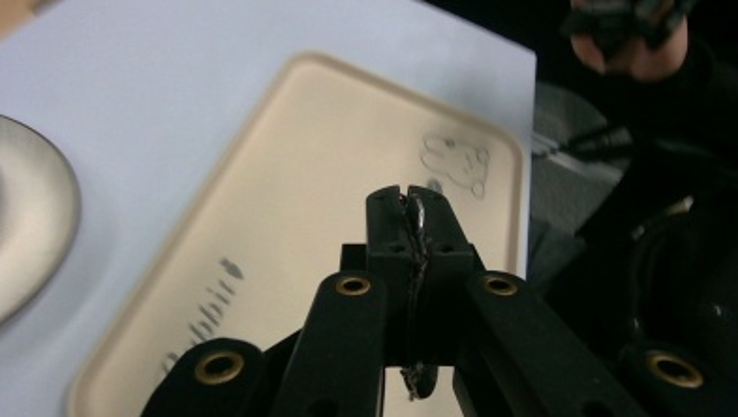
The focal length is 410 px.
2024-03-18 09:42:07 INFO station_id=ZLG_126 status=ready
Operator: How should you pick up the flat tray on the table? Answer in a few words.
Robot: Grip its raised rim, keep it level
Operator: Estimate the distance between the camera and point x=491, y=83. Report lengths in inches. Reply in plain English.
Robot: The estimated depth of point x=491, y=83 from the camera is 19.9 in.
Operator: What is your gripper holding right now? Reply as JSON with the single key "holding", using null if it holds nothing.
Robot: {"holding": null}
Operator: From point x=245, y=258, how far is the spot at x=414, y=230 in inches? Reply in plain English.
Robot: Point x=245, y=258 and the spot at x=414, y=230 sit about 9.1 in from each other.
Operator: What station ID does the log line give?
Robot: The station ID in the log line is ZLG_126.
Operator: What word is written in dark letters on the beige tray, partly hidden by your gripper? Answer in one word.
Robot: Rabbit
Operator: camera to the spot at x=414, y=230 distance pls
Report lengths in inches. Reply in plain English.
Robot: Measured from the camera, the spot at x=414, y=230 is 3.7 in away.
